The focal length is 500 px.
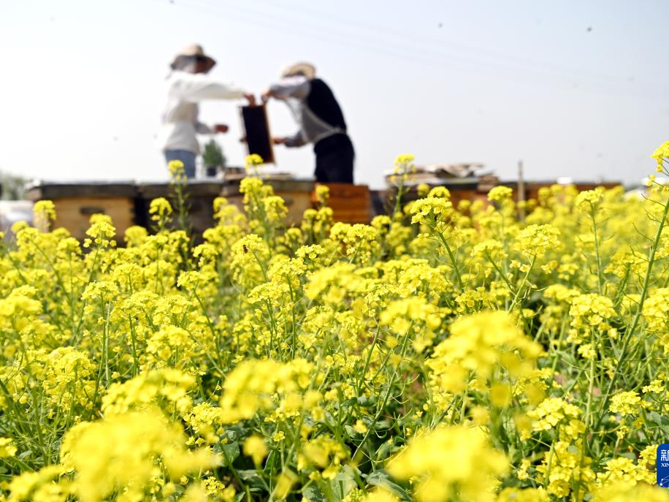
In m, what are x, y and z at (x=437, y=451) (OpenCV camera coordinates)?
(0.14, 0.26, 0.65)

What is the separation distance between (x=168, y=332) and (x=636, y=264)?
186 centimetres

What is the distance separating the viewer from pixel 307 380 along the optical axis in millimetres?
1006

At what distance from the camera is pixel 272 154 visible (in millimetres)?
6617

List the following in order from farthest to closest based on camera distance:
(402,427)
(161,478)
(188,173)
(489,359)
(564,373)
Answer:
(188,173) → (564,373) → (402,427) → (161,478) → (489,359)

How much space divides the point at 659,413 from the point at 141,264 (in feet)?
9.91

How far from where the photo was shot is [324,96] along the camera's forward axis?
671 cm

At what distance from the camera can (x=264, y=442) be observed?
5.45ft

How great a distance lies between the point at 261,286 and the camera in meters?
1.91

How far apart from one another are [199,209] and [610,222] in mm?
4561

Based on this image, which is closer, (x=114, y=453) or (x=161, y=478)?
(x=114, y=453)

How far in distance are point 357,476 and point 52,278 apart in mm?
3190

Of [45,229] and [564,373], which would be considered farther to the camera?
[45,229]

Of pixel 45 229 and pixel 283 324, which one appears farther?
pixel 45 229

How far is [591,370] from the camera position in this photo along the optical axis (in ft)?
5.33

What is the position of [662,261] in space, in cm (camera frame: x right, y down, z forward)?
(190, 6, 285)

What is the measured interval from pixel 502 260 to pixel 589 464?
149 centimetres

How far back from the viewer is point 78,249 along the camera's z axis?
3.14 meters

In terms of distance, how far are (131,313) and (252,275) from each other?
94 cm

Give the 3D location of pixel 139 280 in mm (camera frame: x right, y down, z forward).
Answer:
(-896, 134, 2307)

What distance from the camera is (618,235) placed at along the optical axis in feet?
15.6

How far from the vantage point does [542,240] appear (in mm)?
1757

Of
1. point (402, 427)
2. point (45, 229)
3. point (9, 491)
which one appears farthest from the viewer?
point (45, 229)
